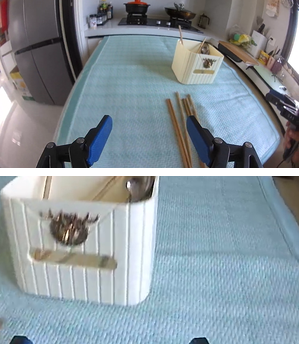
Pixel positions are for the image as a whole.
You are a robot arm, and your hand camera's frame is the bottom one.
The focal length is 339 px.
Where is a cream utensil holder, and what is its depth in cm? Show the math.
Position in the image: (83, 234)
Edges: (6, 225), (155, 235)
Size in the image = √((155 − 6)² + (235 − 225)²) = 149 px
Real size ≈ 15.6 cm
Depth = focal length × real size / size in the image = 339 × 15.6 / 149 = 35.5 cm
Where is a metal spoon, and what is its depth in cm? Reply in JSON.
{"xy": [141, 181], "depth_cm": 40.9}
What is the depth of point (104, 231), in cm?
32.5
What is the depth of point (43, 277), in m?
0.374
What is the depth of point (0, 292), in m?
0.402
